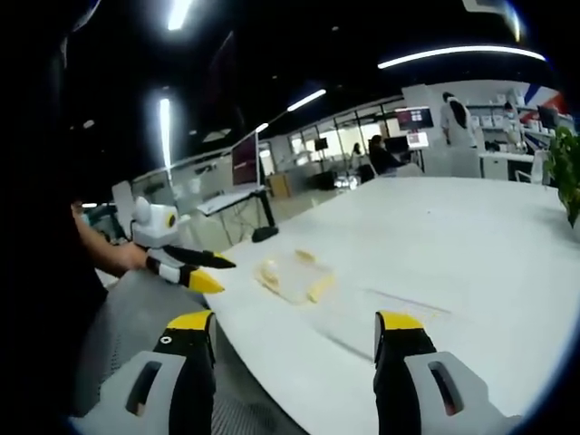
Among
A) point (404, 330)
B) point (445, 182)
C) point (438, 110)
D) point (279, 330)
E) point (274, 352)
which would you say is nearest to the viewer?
point (404, 330)

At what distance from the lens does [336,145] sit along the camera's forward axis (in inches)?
192.35

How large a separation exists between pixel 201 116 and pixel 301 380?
428.6 cm

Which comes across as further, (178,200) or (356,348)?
(178,200)

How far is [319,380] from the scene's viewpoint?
6.44 inches

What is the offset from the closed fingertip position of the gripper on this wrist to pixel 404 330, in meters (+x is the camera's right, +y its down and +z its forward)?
(0.044, -0.002, -0.055)

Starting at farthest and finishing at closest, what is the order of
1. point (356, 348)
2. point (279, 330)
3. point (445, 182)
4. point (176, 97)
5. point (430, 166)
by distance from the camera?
point (430, 166) → point (176, 97) → point (445, 182) → point (279, 330) → point (356, 348)

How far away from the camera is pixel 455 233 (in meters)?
0.34

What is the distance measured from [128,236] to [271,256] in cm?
35.4

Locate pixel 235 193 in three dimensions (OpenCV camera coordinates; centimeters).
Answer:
(-27.0, -13.7, 86.4)

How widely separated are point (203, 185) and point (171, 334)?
515.7 centimetres

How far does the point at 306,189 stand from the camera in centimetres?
513.2

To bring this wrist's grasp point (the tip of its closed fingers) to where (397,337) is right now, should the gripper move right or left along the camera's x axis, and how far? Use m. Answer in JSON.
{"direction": "right", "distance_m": 0.039}

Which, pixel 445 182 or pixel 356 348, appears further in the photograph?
pixel 445 182

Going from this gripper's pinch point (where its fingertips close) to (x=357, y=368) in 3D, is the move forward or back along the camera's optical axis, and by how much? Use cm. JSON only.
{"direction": "forward", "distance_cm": 3.7}

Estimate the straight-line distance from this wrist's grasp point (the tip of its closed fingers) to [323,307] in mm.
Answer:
178

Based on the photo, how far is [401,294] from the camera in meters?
0.25

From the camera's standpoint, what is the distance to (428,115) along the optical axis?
233.7cm

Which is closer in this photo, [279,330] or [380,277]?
[279,330]

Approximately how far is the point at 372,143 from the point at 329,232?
2.58 metres

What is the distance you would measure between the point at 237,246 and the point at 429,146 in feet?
11.81

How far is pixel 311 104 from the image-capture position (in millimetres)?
4650

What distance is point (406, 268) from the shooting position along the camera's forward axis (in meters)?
0.30

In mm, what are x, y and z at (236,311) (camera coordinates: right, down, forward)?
(-105, 164, 317)

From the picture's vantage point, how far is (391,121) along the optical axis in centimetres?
430.1

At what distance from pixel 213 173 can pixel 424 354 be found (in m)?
5.20

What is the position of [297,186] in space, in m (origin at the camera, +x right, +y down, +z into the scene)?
(0.128, -0.975, 5.067)
